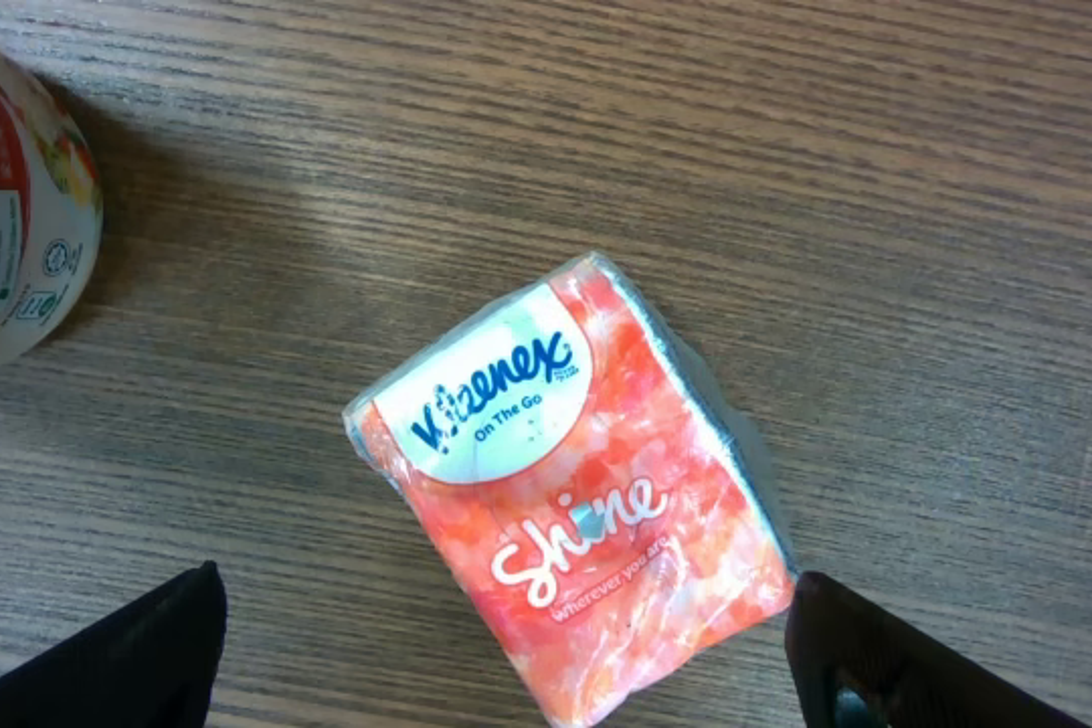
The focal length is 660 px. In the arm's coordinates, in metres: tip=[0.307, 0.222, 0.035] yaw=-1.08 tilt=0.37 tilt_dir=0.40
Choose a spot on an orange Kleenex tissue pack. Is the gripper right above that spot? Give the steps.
Orange Kleenex tissue pack: pixel (559, 443)
Going straight down, the gripper lands at: (500, 558)
Offset right in the picture ≈ 0.009 m
Offset up in the picture ≈ 0.020 m
Picture right, in the arm's axes = (cos(yaw), sin(yaw)) = (cos(-1.08), sin(-1.08)) = (0.471, -0.882)
Picture up, in the arm's axes = (-sin(yaw), cos(yaw)) = (0.882, 0.471)
Move = offset right * picture right + offset up * picture up = 0.009 * (0.471, -0.882) + 0.020 * (0.882, 0.471) = (0.022, 0.001) m
Target = tip + move = (0.307, 0.222) + (0.022, 0.001) = (0.329, 0.223) m
Length of the move = sqrt(0.022^2 + 0.001^2) = 0.022 m
Lined up (within 0.02 m)? 0.022 >= 0.02, so no
